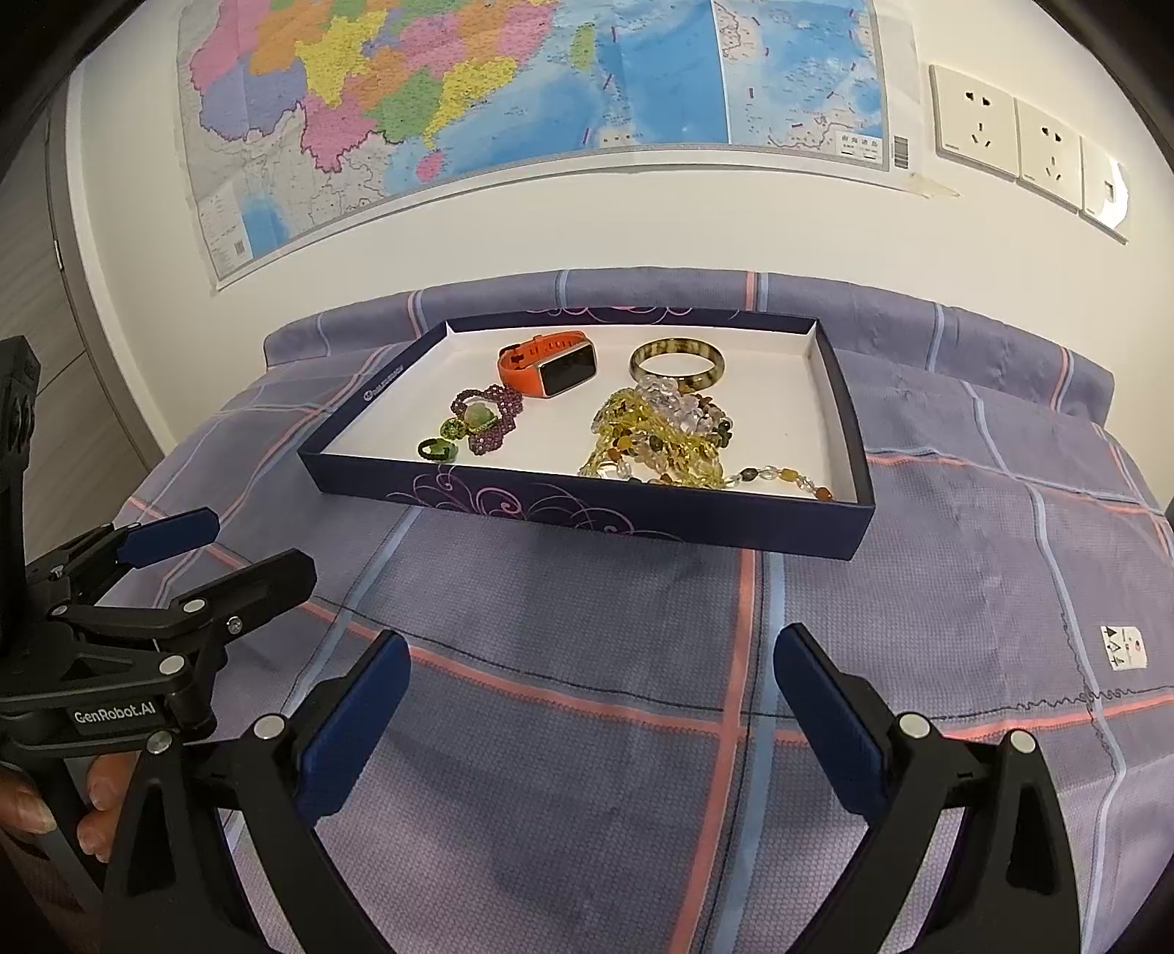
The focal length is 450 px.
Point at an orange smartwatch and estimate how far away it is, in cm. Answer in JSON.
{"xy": [548, 365], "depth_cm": 26.3}
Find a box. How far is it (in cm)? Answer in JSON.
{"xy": [784, 392], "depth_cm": 25.2}
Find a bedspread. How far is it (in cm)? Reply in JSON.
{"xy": [593, 766], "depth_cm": 12.2}
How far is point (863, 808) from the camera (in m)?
0.06
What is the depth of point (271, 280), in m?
0.46
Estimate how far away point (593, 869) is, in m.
0.10
